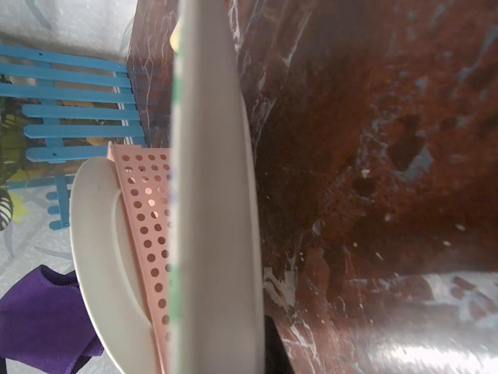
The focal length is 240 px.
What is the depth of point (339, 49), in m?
0.14
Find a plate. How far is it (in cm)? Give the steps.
Position in the image: (106, 264)
Edge pixels: (79, 285), (139, 271)
Apparent size = √((139 − 79)² + (285 − 271)²) = 62 px
True size ≈ 5.2 cm
Distance = focal length × true size ÷ apparent size = 240 × 5.2 ÷ 62 = 20.1 cm
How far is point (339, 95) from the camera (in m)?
0.14
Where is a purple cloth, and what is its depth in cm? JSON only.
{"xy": [46, 333], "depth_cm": 34.9}
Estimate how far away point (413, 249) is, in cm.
12.0
